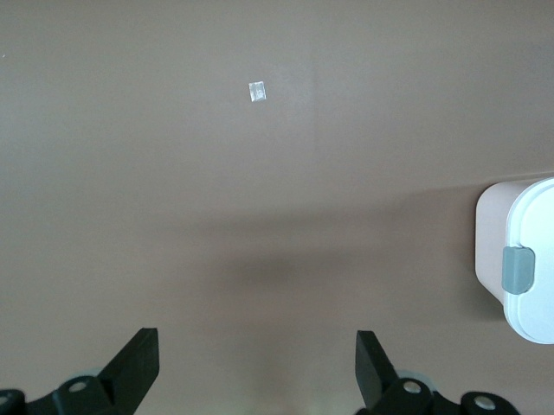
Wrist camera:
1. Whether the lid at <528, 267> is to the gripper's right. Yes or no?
yes
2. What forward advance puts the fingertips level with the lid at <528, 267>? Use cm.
around 28.1 centimeters
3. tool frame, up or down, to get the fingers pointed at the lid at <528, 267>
down
